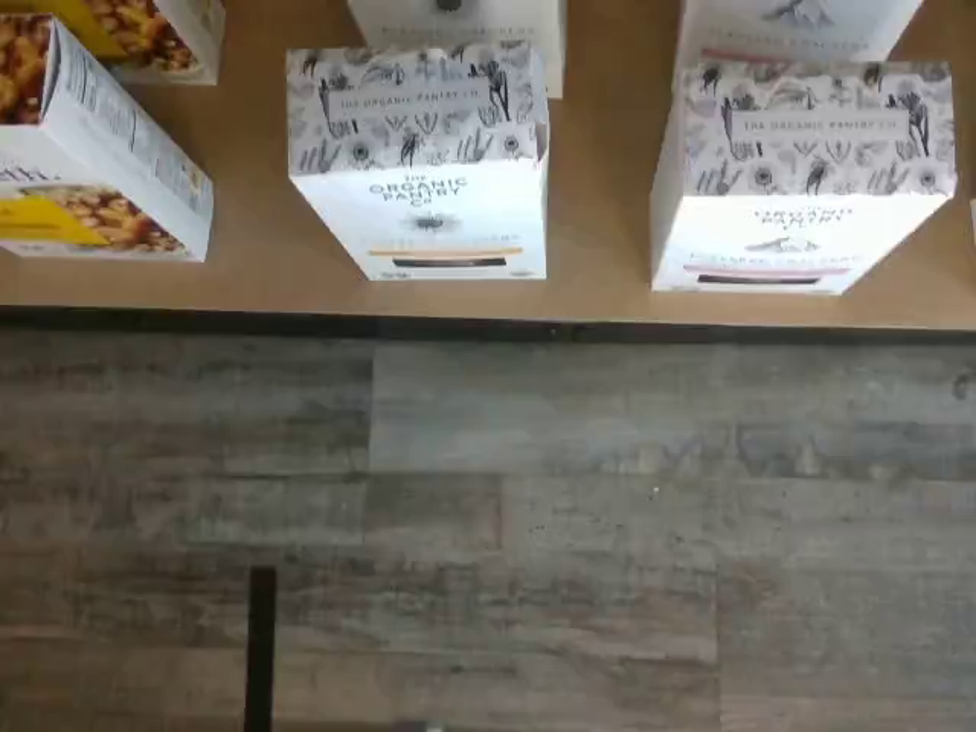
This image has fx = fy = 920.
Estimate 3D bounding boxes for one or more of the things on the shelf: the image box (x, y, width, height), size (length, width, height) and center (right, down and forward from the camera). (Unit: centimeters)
- white cracker box: [651, 63, 307, 231], [12.4, 6.5, 18.7], [15.5, -8.8, 50.7] cm
- white cracker box: [287, 41, 262, 240], [12.0, 6.6, 19.1], [-2.7, -10.1, 52.3] cm

